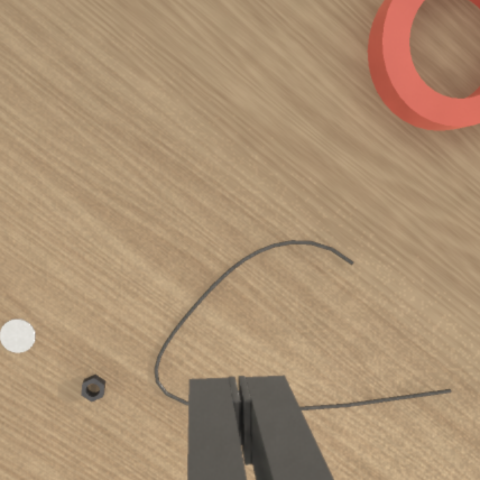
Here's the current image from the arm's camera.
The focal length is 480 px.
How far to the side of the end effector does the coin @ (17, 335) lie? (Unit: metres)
Probably 0.139m left.
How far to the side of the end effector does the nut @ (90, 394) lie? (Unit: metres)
Probably 0.088m left.
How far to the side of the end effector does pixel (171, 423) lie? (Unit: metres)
Probably 0.029m left.
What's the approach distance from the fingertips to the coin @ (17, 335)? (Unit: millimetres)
Around 216mm forward.
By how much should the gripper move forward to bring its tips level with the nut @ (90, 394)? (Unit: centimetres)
Roughly 21.5cm.
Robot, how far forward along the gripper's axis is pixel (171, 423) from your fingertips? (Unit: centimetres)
Pixel (171, 423) is 22.2cm ahead.
